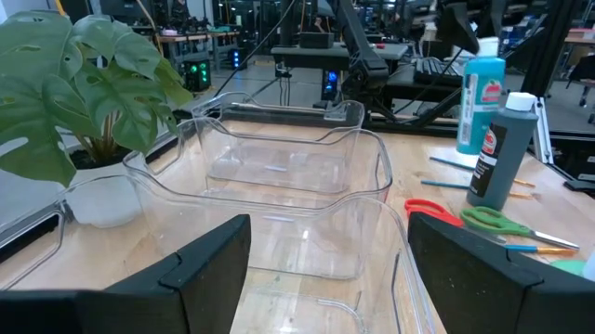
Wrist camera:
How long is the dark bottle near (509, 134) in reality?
Best guess, 15.7 cm.
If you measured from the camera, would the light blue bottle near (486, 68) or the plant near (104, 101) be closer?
That's the plant.
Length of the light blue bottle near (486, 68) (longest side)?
I'd guess 16.9 cm.
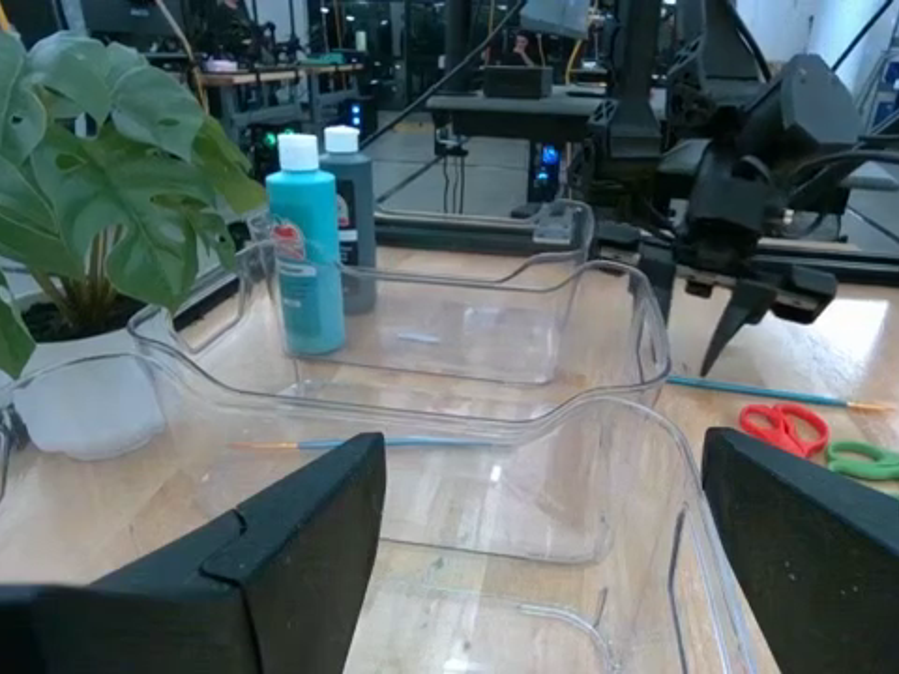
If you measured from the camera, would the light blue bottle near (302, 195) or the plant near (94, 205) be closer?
That's the plant.
